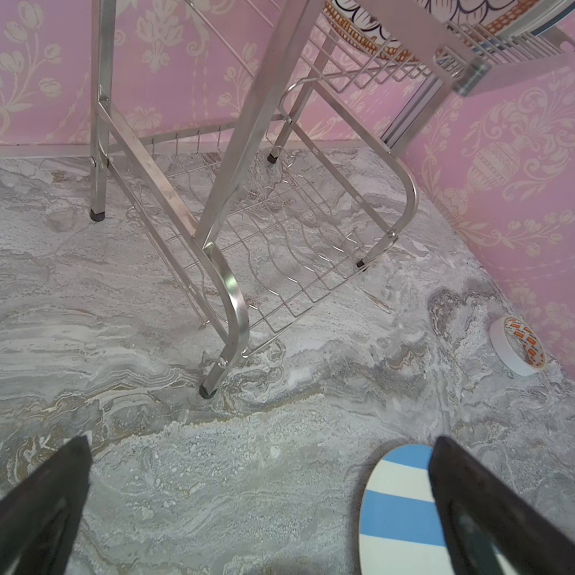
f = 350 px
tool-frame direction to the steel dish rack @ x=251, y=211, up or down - down
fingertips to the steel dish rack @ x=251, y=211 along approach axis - 17 in
